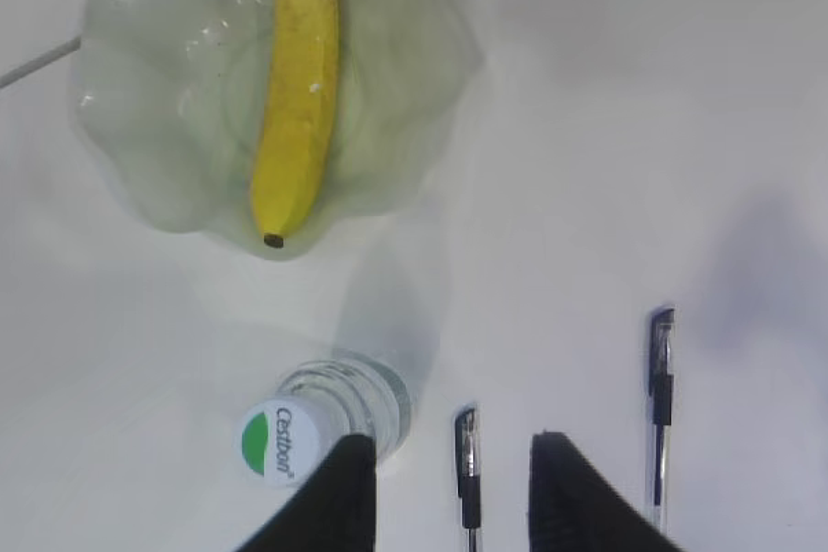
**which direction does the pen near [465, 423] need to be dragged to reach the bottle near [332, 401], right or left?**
left

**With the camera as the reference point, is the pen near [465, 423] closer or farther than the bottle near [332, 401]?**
farther

